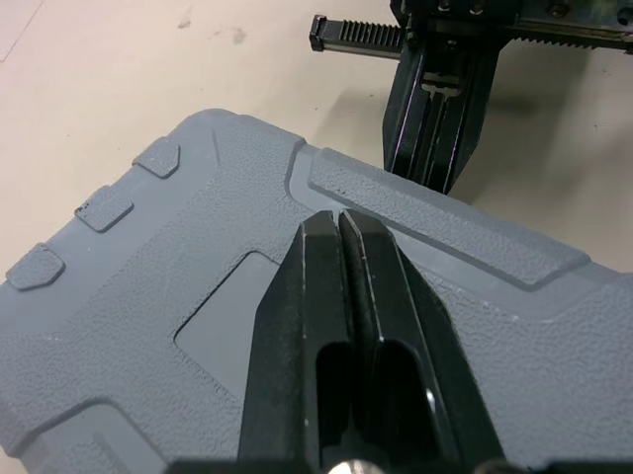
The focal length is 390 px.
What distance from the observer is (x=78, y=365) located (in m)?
0.093

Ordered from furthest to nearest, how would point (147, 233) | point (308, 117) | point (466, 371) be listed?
point (308, 117)
point (147, 233)
point (466, 371)

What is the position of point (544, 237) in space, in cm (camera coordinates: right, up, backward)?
(5.4, 0.0, -9.1)

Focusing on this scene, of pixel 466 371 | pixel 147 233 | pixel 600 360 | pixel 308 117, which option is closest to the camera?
pixel 466 371

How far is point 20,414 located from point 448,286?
0.105 m

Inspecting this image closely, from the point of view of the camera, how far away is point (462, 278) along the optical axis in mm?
93

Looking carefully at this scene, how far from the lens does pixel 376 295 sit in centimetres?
6.2

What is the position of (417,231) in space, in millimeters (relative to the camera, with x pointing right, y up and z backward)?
(27, 2, -103)

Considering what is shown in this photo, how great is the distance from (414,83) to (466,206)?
0.065 metres

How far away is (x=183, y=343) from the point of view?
9.3 centimetres

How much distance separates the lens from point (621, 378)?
0.074m

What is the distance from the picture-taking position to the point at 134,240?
113 mm

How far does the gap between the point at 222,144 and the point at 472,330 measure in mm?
94

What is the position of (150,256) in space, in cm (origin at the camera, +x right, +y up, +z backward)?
(-4.7, -0.5, -10.9)

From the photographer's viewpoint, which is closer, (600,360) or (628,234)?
(600,360)

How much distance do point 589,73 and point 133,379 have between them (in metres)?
0.225

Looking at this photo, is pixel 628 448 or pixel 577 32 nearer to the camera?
pixel 628 448

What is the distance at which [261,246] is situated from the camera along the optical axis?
10.8 cm

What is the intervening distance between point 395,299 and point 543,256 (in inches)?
1.92

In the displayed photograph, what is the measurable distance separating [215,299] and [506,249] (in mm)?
74

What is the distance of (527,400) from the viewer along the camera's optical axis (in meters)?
0.077

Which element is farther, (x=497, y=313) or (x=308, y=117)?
(x=308, y=117)

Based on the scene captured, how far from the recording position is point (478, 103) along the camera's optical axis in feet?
0.457
